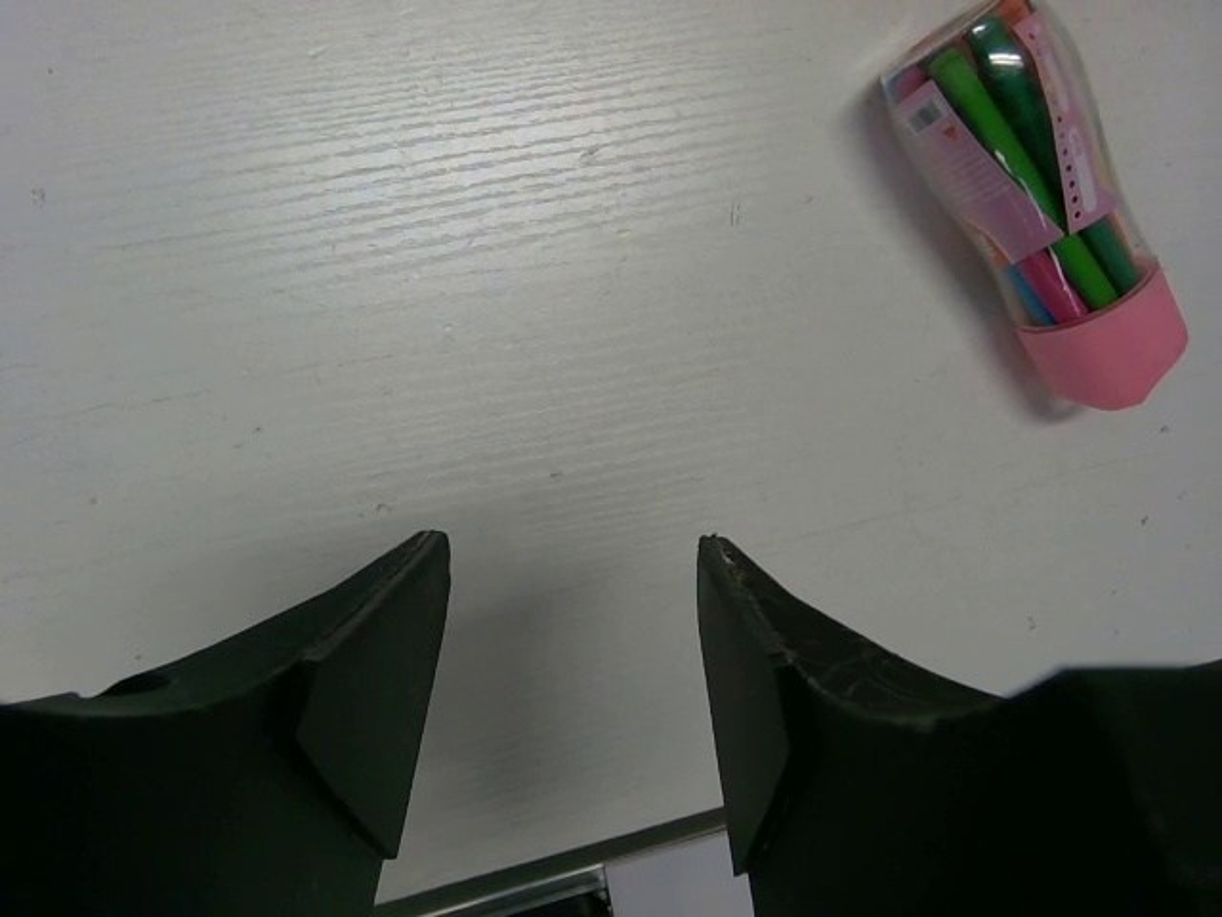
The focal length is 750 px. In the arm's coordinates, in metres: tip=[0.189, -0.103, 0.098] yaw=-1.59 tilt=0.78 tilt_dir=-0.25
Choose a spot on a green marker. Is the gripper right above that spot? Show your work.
Green marker: at (951, 71)
Where the gripper would land: (519, 482)
Offset right in the picture: about 0.115 m
Offset up in the picture: about 0.116 m
Picture right, in the arm's axes = (cos(yaw), sin(yaw)) = (cos(-1.59), sin(-1.59)) = (-0.019, -1.000)
Picture up, in the arm's axes = (-sin(yaw), cos(yaw)) = (1.000, -0.019)
Move = offset right * picture right + offset up * picture up = 0.115 * (-0.019, -1.000) + 0.116 * (1.000, -0.019) = (0.114, -0.117) m
New position = tip + move = (0.189, -0.103) + (0.114, -0.117) = (0.303, -0.220) m
Length of the move = sqrt(0.114^2 + (-0.117)^2) = 0.163 m
Lined up (within 0.02 m)? 0.163 >= 0.02, so no
